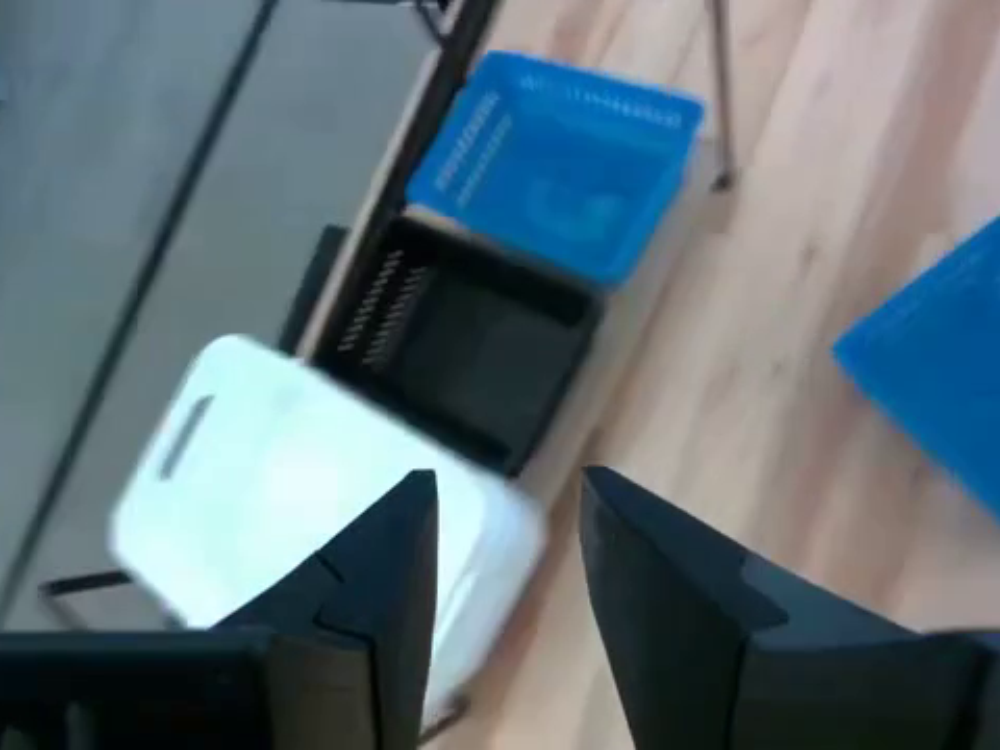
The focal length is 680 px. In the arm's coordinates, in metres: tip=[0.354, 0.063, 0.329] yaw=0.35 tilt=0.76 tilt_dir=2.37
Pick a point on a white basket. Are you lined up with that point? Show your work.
White basket: at (273, 501)
Where the gripper would land if it went straight down: (678, 576)
Offset right in the picture ≈ -0.200 m
Offset up in the picture ≈ 0.039 m
Picture right, in the arm's axes = (cos(yaw), sin(yaw)) = (cos(0.35), sin(0.35)) = (0.939, 0.343)
Picture up, in the arm's axes = (-sin(yaw), cos(yaw)) = (-0.343, 0.939)
Move = offset right * picture right + offset up * picture up = -0.200 * (0.939, 0.343) + 0.039 * (-0.343, 0.939) = (-0.201, -0.032) m
New position = tip + move = (0.354, 0.063) + (-0.201, -0.032) = (0.153, 0.031) m
Length of the move = sqrt((-0.201)^2 + (-0.032)^2) = 0.204 m
Lined up (within 0.02 m)? 0.204 >= 0.02, so no
